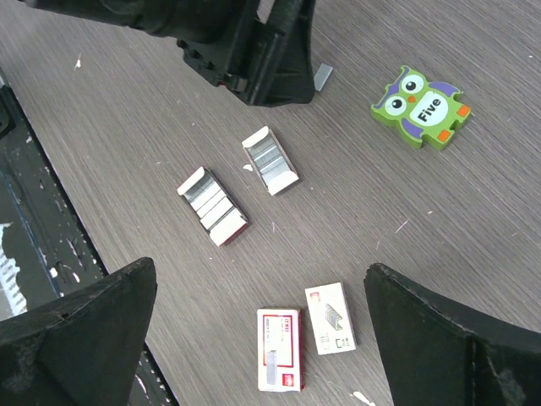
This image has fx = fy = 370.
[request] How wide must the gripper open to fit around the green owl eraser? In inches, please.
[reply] 2.6 inches.
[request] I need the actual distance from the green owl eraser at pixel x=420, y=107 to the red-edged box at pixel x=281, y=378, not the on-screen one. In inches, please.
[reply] 10.1 inches.
